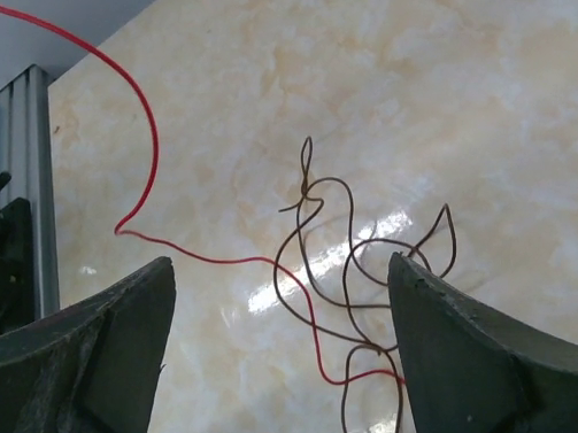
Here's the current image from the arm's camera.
distance camera to point <186, 18>: 18.0 in
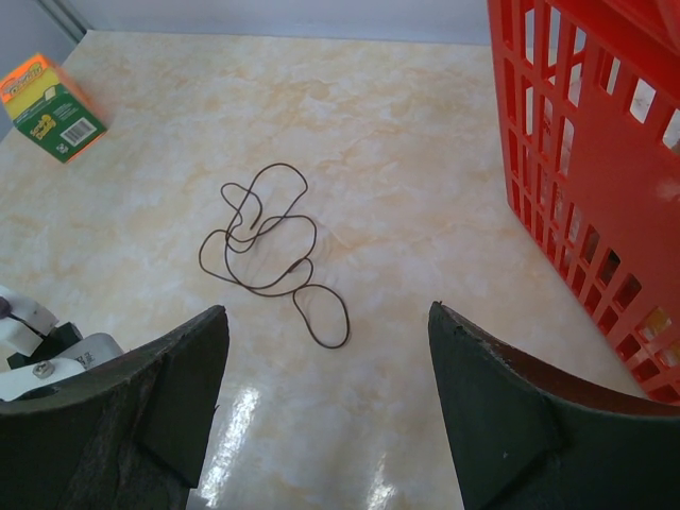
distance camera to point <67, 281>: 17.4 in
